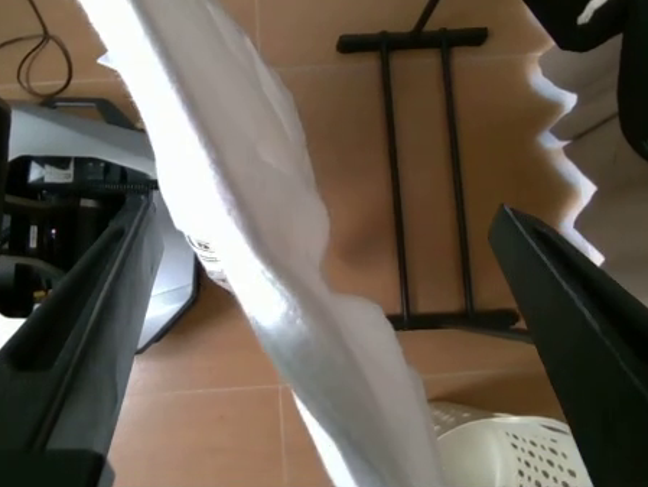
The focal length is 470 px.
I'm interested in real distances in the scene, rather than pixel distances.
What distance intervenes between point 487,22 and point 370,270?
0.731 meters

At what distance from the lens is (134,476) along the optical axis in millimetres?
1104

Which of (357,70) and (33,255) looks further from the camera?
(357,70)

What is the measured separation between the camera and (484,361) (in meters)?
1.180

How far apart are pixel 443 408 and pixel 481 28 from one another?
3.121 feet

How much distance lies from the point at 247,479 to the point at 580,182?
3.699 ft

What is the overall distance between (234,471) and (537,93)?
4.057 feet

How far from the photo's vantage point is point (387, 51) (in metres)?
1.209

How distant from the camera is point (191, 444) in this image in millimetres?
1123

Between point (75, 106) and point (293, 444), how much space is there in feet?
3.102

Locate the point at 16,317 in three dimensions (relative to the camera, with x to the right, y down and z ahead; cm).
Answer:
(-63.0, 15.1, 90.5)

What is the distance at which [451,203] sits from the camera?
3.917 feet

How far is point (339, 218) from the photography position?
1.180 metres

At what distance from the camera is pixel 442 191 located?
119.5 centimetres

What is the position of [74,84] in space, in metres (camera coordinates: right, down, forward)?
(-0.653, -0.417, 1.167)

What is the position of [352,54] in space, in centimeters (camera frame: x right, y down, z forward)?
(7.5, -49.2, 121.0)

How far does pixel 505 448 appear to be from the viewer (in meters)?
1.143

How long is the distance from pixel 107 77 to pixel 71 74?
0.096m

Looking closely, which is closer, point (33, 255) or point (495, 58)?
point (33, 255)

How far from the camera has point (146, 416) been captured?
112.0 cm
